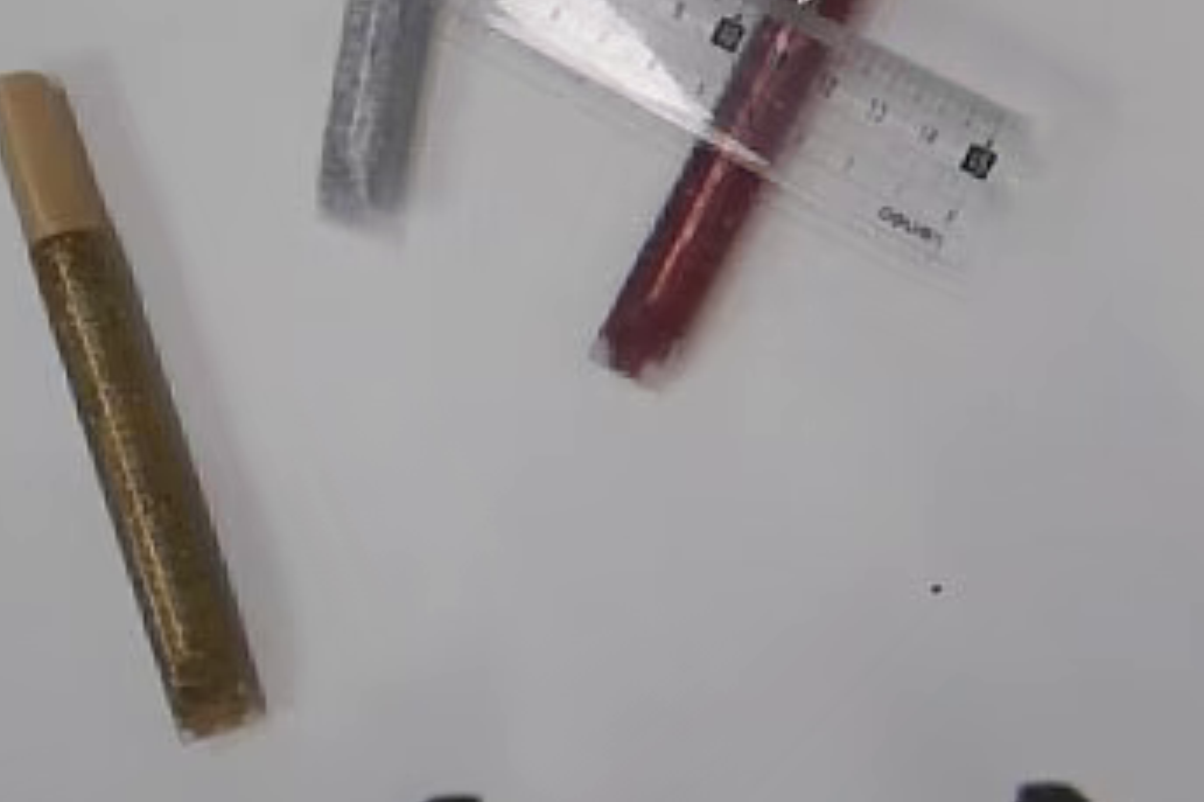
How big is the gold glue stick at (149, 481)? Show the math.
Real size: about 13.0 cm
Edges: (22, 74), (227, 729)
Size in pixels = sqrt((227 - 22)^2 + (729 - 74)^2) = 686 px
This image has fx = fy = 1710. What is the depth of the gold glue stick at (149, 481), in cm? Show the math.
Depth = focal length * real size / size in pixels = 1710 * 13.0 / 686 = 32.4 cm
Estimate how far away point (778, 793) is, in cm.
31.7
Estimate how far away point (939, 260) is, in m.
0.313
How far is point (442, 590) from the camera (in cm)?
32.7
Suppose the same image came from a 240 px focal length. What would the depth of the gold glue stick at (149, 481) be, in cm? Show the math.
Depth = focal length * real size / size in pixels = 240 * 13.0 / 686 = 4.5 cm
